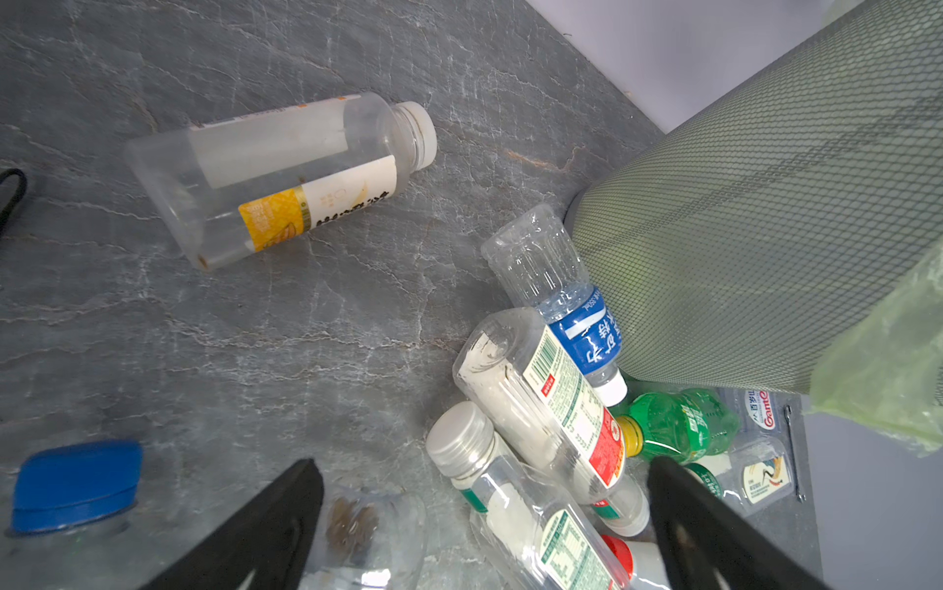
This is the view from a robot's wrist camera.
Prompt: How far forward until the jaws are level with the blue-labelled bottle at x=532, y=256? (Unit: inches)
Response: Roughly 6.2 in

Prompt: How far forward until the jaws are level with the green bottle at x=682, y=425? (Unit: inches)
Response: Roughly 5.9 in

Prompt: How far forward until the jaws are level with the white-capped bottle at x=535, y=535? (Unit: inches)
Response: Roughly 1.9 in

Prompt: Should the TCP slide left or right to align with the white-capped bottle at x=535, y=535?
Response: Right

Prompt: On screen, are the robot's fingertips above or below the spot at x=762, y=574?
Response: Above

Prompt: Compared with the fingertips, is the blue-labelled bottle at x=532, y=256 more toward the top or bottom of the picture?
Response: Top

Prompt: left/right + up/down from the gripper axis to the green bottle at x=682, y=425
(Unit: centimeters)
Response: Right: 18.3 cm / down: 14.3 cm

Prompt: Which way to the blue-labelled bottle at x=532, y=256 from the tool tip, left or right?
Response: Right

